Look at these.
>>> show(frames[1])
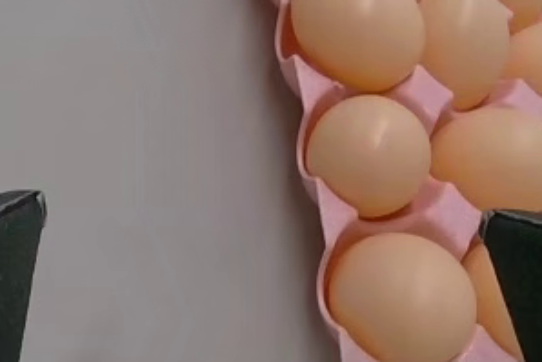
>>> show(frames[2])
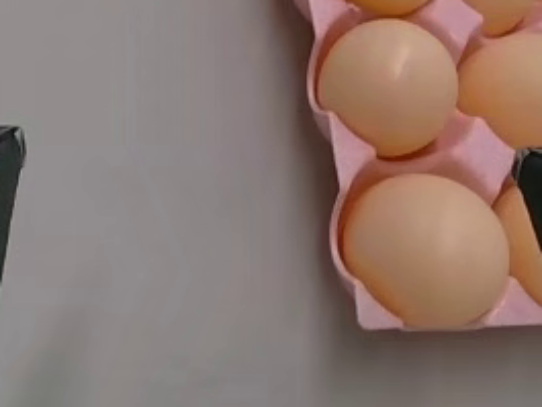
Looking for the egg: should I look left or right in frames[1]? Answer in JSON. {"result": "right"}
